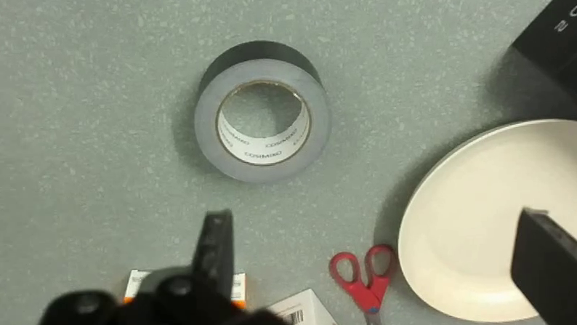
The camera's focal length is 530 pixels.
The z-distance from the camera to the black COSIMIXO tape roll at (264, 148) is twenty inches.
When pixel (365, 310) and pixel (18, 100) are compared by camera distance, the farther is pixel (365, 310).
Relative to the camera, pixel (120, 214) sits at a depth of twenty-two inches.
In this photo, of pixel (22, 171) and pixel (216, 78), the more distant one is pixel (22, 171).
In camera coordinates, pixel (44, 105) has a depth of nineteen inches.
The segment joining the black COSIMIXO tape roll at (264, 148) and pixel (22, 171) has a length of ten inches.
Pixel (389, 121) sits twenty-one inches from the camera.
